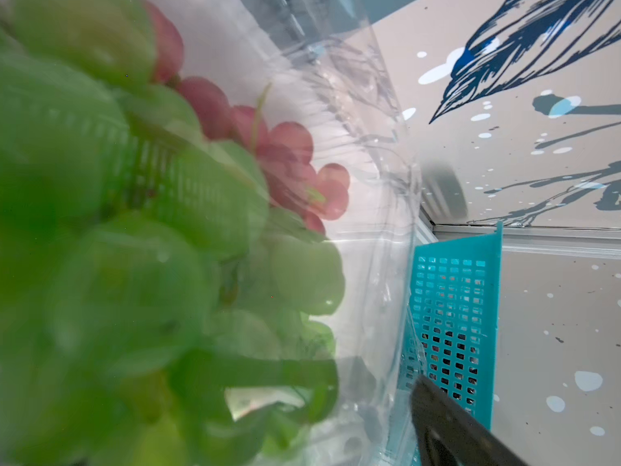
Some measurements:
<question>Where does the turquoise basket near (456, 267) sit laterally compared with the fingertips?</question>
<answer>About 23.4 cm right, I think.</answer>
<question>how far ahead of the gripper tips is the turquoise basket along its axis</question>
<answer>Estimated 23.4 cm.</answer>
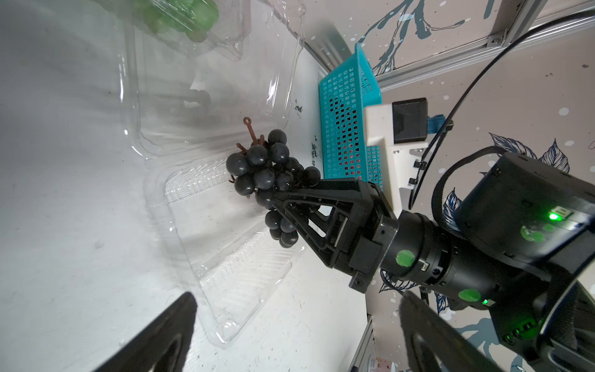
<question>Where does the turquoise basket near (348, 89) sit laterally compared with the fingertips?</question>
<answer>About 10.7 cm right, I think.</answer>
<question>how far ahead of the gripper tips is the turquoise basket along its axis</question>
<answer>Estimated 40.3 cm.</answer>
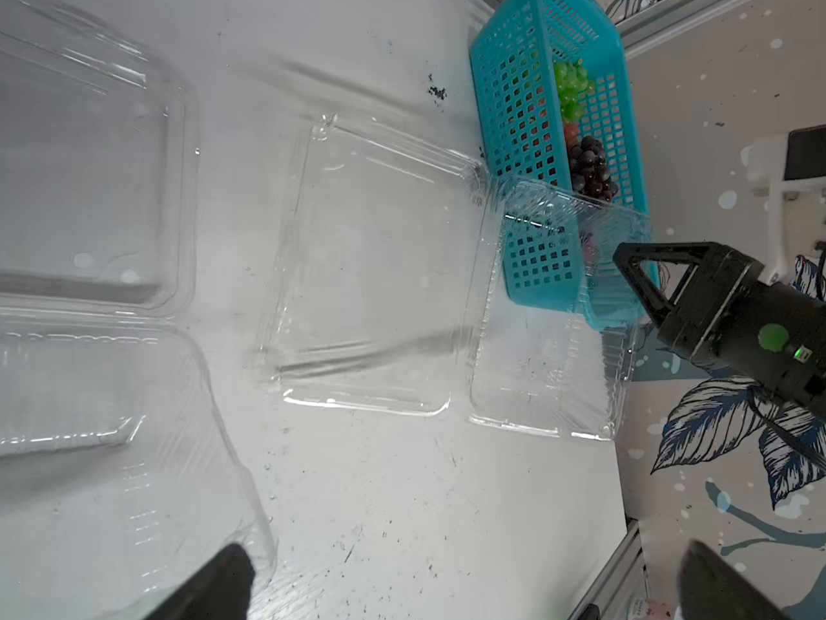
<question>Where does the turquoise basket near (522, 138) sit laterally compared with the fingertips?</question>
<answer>About 6.3 cm right, I think.</answer>
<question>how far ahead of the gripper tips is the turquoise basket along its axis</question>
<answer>Estimated 41.5 cm.</answer>
